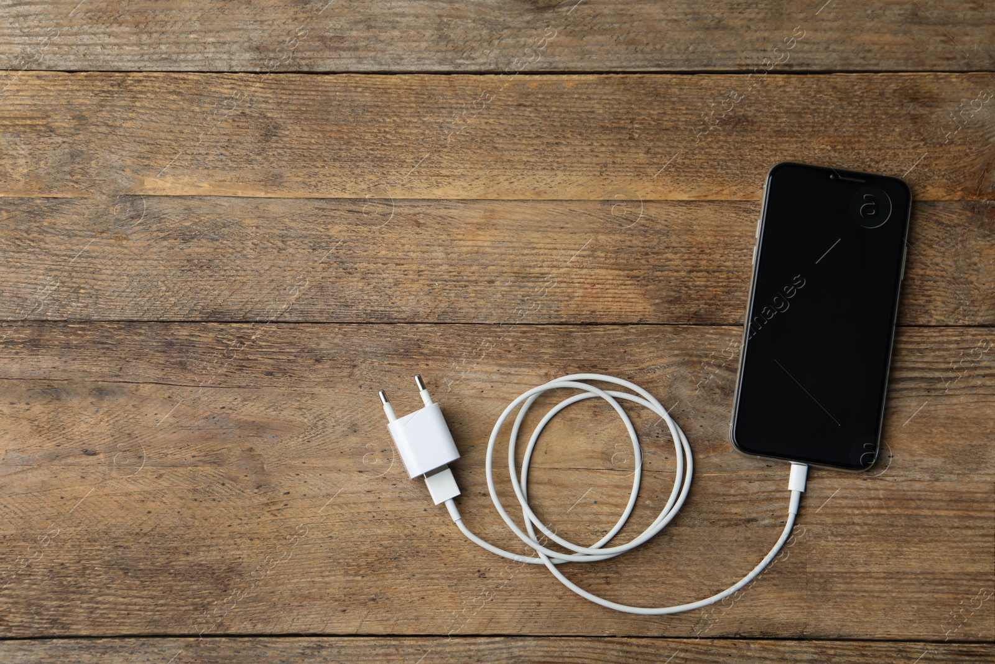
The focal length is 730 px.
### How far does the smartphone at column 822, row 315 extend at its longest, in centimetres? Round it.
14 cm

### Does the smartphone at column 822, row 315 measure less than 5 cm from side to side? Reply YES or NO.
NO

### Not the length, the width: how wide is the white usb power adapter at column 425, row 444, in centimetres? Round it.
3 cm

